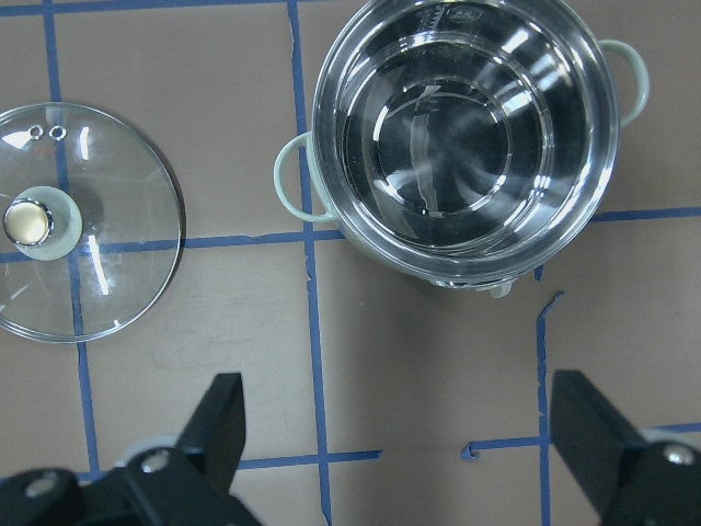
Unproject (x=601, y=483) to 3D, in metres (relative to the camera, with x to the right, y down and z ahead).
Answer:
(0.054, 0.050, 0.114)

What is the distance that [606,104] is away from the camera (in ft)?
1.30

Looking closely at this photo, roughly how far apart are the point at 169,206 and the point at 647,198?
49.6 centimetres

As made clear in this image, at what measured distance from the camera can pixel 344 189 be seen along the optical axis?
15.59 inches

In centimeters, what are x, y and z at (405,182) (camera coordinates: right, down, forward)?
(4.4, -7.5, 48.9)

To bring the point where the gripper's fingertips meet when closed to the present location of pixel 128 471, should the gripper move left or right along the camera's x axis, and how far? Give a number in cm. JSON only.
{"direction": "left", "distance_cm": 5.5}

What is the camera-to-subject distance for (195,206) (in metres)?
0.52

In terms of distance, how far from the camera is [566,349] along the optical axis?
550mm

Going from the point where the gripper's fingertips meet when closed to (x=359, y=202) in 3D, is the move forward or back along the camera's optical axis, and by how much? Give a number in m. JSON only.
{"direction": "forward", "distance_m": 0.247}

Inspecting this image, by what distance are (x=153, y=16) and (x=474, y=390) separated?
0.50 metres

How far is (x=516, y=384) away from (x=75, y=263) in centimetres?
47.4

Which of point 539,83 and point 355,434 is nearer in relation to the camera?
point 539,83

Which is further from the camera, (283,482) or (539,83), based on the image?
(283,482)

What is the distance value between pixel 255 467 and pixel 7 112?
0.44 metres

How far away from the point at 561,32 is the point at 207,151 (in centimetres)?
33.7

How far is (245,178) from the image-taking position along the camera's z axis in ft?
1.70

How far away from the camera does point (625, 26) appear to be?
52.3 centimetres

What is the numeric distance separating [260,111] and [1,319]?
0.34 meters

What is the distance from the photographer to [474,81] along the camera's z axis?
1.540 ft

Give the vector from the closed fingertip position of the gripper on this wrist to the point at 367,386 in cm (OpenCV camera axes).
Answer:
(-0.3, 9.4, 38.3)

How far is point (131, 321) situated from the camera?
1.720 feet

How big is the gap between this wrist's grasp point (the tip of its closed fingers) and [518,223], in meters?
0.32

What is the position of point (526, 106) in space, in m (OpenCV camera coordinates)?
(0.151, -0.139, 0.463)

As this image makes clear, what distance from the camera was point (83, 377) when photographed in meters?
0.53

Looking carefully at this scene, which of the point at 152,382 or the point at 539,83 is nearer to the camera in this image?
the point at 539,83
